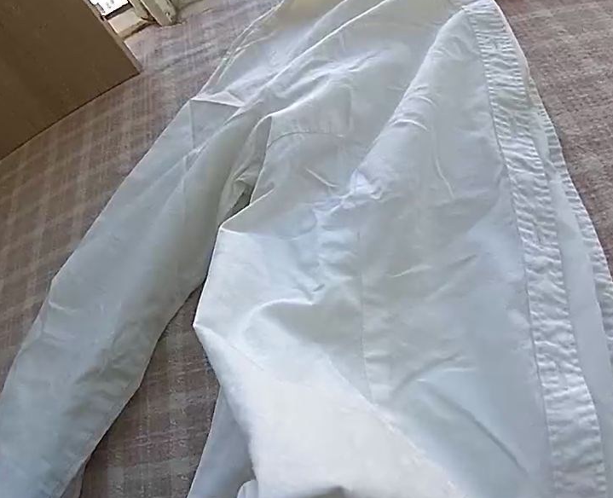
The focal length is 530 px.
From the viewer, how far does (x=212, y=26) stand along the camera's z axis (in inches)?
20.34

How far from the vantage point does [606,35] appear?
345 mm

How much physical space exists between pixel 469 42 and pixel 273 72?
143 millimetres

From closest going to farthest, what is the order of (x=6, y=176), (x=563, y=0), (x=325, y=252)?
(x=325, y=252)
(x=563, y=0)
(x=6, y=176)

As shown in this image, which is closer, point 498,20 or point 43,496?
point 43,496

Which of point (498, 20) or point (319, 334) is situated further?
point (498, 20)

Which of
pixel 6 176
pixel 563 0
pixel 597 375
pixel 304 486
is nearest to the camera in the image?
pixel 304 486

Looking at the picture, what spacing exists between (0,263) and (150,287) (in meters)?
0.238

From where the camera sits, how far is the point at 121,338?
292 millimetres

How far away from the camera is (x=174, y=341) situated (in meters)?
0.307

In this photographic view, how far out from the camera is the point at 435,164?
0.276 metres

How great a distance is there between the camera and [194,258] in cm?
31.9

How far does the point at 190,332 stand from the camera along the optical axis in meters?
0.306

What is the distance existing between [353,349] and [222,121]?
20.8 cm

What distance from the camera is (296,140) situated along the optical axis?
30.3cm

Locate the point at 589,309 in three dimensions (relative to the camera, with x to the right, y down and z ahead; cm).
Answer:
(13.3, 2.0, 22.1)

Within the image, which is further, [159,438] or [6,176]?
[6,176]

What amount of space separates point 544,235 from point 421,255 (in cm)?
6.3

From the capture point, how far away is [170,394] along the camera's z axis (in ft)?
0.948

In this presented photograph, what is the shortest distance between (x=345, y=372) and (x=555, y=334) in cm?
9.7

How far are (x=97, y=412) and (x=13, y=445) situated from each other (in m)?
0.063

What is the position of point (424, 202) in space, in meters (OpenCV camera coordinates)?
(0.060, -0.025, 0.267)

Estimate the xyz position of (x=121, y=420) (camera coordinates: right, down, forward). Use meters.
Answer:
(-0.111, 0.101, 0.290)
